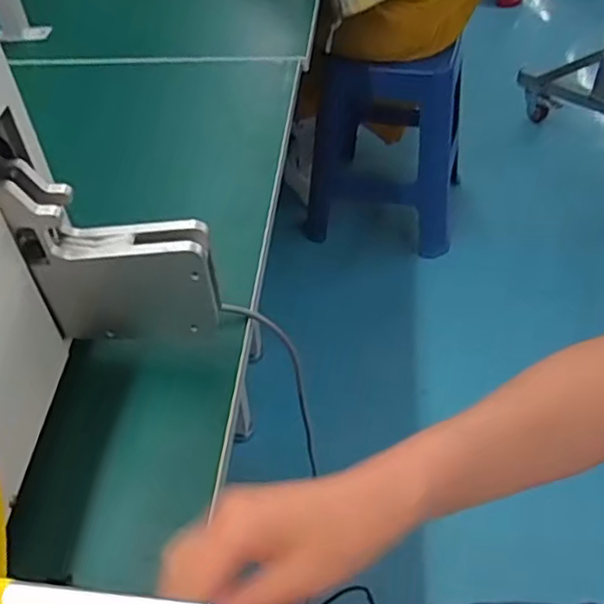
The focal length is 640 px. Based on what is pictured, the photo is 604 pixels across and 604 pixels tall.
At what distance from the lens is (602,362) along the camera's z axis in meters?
0.39

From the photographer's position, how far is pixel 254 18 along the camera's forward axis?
109.2 cm

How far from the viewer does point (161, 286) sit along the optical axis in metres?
0.43

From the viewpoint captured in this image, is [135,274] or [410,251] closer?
[135,274]

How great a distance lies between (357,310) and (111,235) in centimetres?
111.4

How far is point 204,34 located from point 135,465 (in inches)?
31.10

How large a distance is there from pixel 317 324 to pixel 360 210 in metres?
0.30

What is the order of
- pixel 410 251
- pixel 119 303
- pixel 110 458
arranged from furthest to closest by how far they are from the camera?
pixel 410 251, pixel 110 458, pixel 119 303

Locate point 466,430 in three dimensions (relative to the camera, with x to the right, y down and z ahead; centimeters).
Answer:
(8.7, 6.8, 34.6)

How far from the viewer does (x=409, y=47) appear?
1.31 m

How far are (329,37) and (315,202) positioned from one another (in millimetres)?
428

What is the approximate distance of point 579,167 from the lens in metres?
1.83

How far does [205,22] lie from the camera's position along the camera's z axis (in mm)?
1088

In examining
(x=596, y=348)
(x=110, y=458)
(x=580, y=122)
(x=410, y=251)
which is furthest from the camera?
(x=580, y=122)

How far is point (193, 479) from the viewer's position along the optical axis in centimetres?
64.4

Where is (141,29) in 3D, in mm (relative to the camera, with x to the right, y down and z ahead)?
(-284, -482, 1124)

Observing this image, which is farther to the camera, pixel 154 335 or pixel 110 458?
pixel 110 458

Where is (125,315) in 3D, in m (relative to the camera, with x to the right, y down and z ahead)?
(-0.128, 0.010, 0.459)

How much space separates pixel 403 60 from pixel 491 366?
2.534 feet

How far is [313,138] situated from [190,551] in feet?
4.53

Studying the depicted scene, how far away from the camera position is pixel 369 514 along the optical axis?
305 millimetres

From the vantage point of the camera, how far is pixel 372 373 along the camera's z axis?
1.57 m

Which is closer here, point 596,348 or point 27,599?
point 27,599
